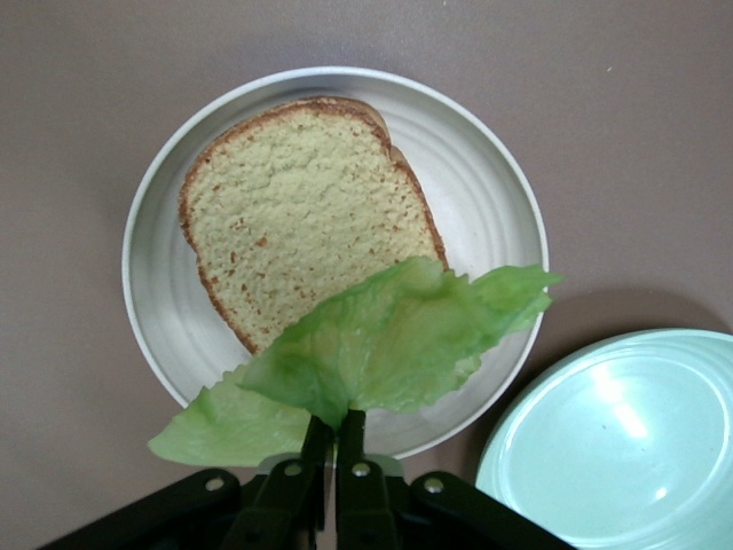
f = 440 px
What's the camera depth reading for point [598, 369]? Tell me briefly.
The z-distance from the camera to point [598, 369] is 24.9 centimetres.

Do you see a beige plate anywhere? Return a boolean.
true

From the camera, how far is the mint-green plate at [619, 447]? Tell me briefly.
The mint-green plate at [619, 447] is at a depth of 27.2 centimetres.

Is there a ruffled green lettuce leaf in view? Return a boolean.
true

what depth is point [583, 444] at
Tell me briefly.
Seen from the camera, point [583, 444] lies at a depth of 26.9 centimetres.

